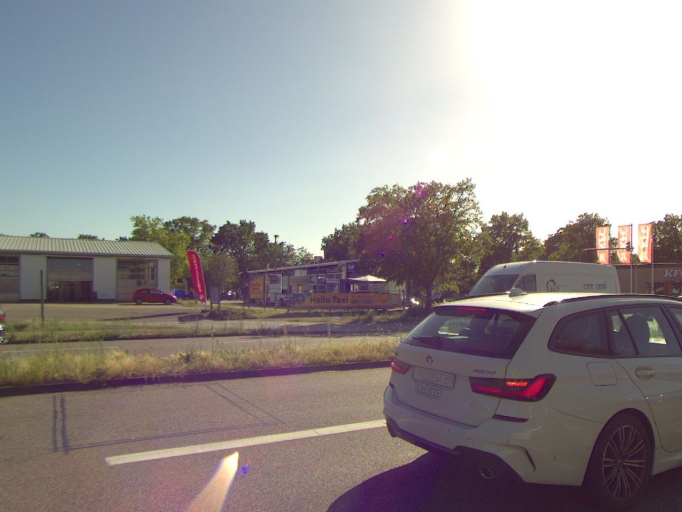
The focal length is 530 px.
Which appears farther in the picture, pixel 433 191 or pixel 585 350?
pixel 433 191

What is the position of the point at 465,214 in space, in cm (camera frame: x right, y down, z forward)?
(785, -252, 3293)

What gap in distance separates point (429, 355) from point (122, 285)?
2165 inches

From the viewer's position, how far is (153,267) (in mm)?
55249

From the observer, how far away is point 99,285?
52514mm

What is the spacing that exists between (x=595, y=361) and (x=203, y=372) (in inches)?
251

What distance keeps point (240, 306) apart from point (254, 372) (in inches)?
930

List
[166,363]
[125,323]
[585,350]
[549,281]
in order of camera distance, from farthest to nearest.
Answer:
[125,323] > [549,281] > [166,363] > [585,350]

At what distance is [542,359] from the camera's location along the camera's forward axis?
3.36m

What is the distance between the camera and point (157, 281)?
55.2m

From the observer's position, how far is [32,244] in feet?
167

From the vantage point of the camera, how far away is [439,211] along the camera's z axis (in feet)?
101

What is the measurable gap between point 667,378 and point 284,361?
6.56m

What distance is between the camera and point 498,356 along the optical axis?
340 centimetres

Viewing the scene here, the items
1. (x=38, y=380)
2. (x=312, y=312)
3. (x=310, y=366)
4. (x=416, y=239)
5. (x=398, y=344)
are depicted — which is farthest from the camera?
(x=312, y=312)

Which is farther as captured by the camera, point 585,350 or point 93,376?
point 93,376

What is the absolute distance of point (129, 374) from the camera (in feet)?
26.0

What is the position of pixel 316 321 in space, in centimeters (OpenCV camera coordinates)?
(-124, 327, 2740)

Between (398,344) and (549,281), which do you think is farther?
(549,281)

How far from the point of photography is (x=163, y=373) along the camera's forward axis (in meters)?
8.19

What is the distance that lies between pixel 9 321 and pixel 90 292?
42.8 metres

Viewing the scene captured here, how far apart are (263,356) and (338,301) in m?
26.2

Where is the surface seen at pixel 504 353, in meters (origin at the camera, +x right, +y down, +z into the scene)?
(1.04, 0.59, 3.28)
